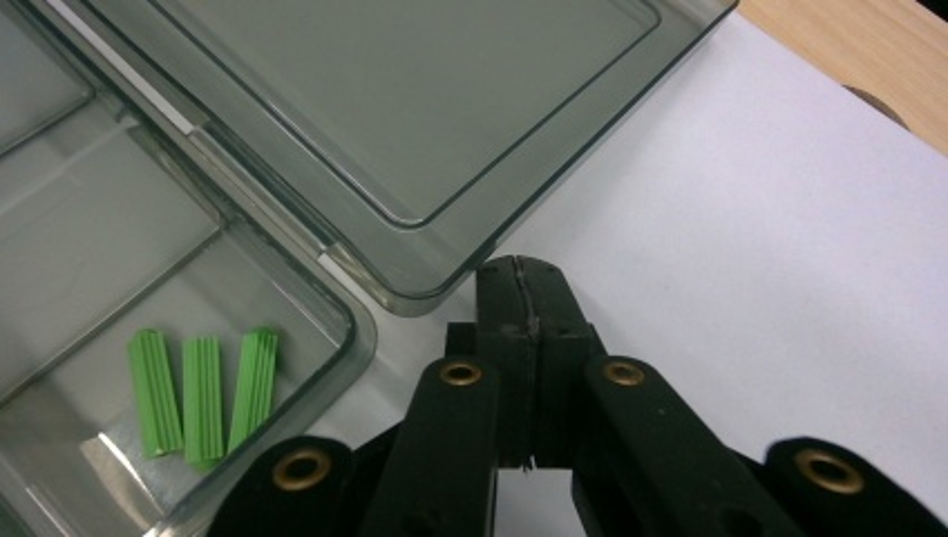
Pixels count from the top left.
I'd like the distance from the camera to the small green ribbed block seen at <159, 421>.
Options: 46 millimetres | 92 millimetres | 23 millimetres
92 millimetres
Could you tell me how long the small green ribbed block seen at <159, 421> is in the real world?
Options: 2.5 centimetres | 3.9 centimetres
2.5 centimetres
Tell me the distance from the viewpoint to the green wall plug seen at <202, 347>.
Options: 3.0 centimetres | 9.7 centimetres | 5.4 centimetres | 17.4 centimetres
9.7 centimetres
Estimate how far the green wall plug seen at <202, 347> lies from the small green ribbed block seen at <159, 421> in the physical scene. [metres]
0.015 metres
